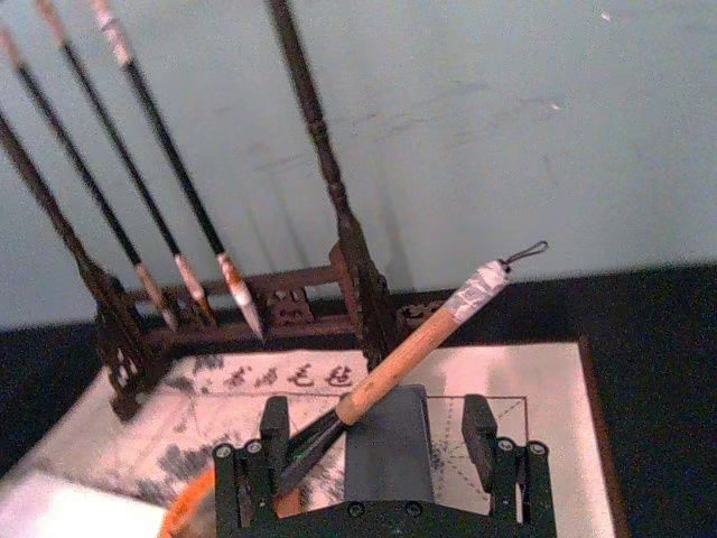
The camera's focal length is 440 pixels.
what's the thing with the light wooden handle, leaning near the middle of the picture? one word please brush
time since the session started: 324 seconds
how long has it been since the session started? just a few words 324 seconds
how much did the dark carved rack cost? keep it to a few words can't tell from the photo
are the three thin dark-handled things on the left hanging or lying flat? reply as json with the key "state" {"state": "hanging"}
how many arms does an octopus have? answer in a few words eight arms
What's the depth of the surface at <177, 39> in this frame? 0.387 m
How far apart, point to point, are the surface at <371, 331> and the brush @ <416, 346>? 0.105 m
